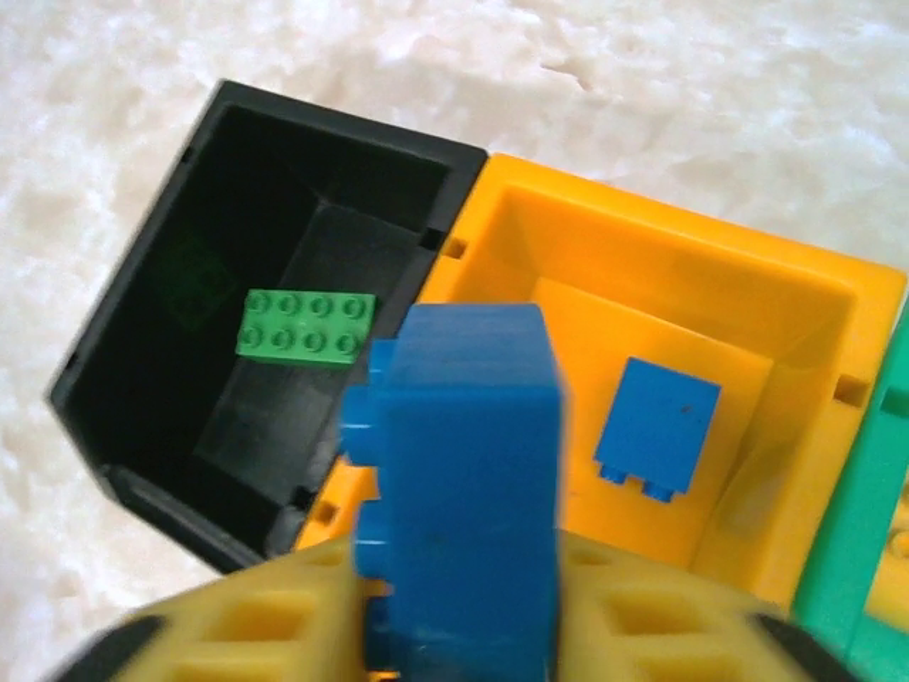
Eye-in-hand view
Prompt: If you faced the camera, which of your ears, right or left, would be farther from the black bin at pixel [144, 327]?
Response: left

Prompt: Which half of the photo would you search to find the green lego at pixel [306, 327], right or left?
Response: left

Prompt: To grab the blue lego at pixel [462, 471] from the side while staying clear of the green lego at pixel [306, 327], approach from its right or left side, camera's view?
Response: right

Prompt: Dragging the green bin at pixel [867, 540] to the right in the image: away from the centre or toward the centre?
Response: away from the centre

